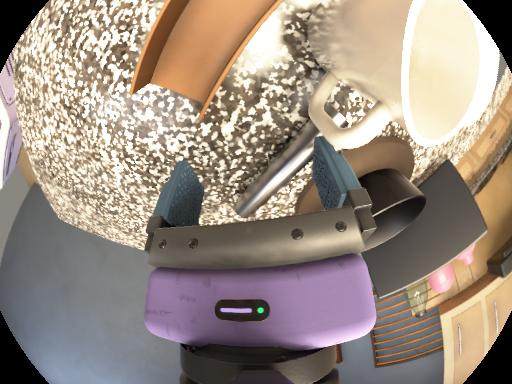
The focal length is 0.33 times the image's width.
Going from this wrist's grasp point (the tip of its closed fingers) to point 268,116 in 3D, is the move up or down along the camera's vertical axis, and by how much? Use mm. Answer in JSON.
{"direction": "up", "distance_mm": 46}

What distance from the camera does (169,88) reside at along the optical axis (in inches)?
4.12

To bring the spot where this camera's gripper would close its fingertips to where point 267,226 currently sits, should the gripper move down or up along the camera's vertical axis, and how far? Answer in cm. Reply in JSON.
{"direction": "down", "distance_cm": 3.4}

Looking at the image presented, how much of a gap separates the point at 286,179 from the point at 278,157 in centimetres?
2.3

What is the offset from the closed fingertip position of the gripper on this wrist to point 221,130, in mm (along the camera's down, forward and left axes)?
(-36, 16, 28)

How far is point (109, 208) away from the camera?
0.211 metres

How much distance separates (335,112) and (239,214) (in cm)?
15.5

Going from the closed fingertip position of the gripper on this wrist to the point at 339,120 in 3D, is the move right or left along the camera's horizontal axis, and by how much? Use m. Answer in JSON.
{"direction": "right", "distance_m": 0.070}

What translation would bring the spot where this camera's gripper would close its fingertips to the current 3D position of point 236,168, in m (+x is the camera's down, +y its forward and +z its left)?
(-0.005, 0.054, 0.018)

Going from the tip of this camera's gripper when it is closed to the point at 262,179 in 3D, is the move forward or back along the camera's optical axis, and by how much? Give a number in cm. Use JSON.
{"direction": "forward", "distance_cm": 4.6}

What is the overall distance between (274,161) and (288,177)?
2.1cm

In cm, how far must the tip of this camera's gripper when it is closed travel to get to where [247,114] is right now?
4.7

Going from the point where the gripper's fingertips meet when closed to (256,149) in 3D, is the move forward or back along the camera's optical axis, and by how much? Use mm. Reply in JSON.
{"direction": "forward", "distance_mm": 37}

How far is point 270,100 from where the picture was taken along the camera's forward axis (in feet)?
0.421

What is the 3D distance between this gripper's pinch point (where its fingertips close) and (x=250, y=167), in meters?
0.056

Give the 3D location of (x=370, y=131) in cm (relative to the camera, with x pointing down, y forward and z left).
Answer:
(-2.8, 6.2, -5.2)

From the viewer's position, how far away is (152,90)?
4.10 inches

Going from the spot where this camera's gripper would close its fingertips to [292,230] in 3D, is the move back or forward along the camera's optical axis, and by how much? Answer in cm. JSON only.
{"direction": "back", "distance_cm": 6.6}

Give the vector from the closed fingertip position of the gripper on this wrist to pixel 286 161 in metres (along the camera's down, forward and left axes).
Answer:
(-0.008, 0.024, -0.031)

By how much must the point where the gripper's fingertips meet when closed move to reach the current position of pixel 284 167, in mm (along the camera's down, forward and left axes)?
(-3, 27, -30)
